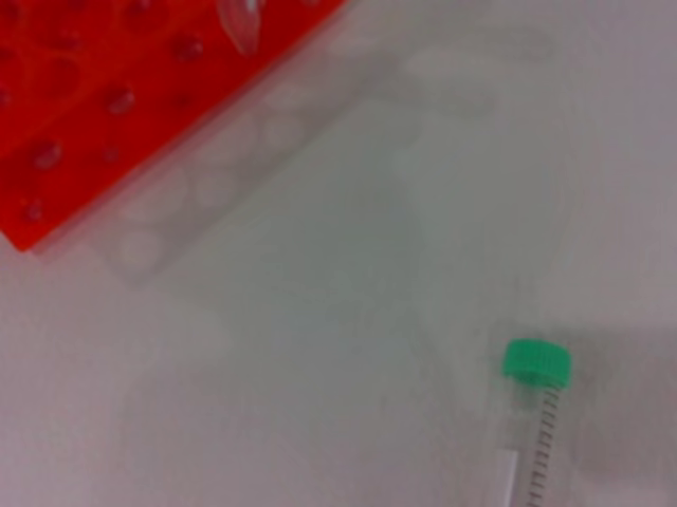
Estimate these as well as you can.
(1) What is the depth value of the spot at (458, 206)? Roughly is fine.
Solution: 25 cm
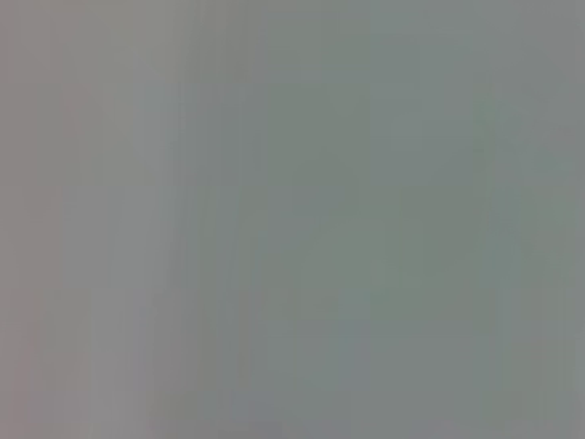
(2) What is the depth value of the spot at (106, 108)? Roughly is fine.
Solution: 58 cm
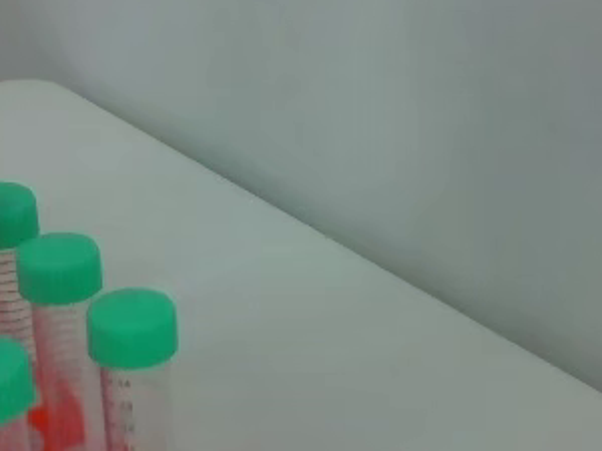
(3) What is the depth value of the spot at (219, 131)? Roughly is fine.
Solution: 64 cm
